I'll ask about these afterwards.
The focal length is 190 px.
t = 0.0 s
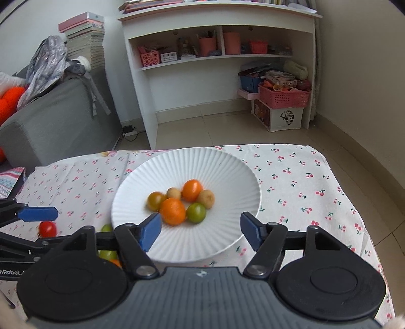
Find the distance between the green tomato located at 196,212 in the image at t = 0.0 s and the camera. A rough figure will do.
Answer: It's about 247 millimetres away.
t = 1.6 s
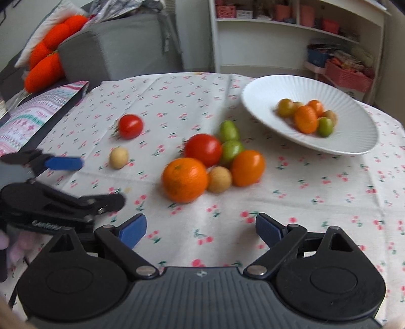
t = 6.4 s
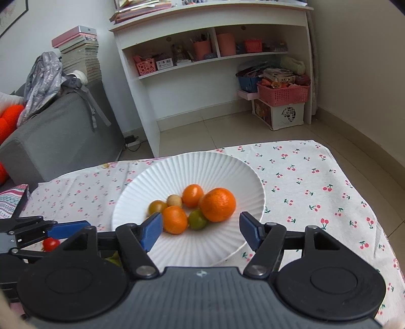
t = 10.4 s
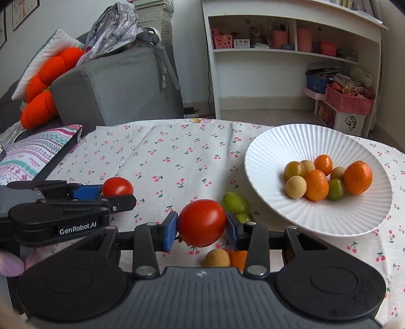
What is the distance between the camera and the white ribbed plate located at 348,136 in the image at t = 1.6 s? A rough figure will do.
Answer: About 196 millimetres.
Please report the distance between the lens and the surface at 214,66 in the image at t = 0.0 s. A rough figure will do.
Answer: Maybe 1140 millimetres.
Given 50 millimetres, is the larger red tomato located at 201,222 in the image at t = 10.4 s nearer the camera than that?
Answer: no
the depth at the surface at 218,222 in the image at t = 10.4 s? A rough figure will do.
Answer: It's about 122 millimetres away.
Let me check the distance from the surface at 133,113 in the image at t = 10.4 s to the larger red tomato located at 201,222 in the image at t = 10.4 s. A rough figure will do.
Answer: ~579 millimetres
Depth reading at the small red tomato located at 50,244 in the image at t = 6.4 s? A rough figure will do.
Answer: The small red tomato located at 50,244 in the image at t = 6.4 s sits about 235 millimetres away.
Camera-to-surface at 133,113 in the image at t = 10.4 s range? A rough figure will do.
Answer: That's 597 millimetres.
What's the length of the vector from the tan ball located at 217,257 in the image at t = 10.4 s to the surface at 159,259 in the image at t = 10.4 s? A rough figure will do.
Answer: Somewhere around 64 millimetres.
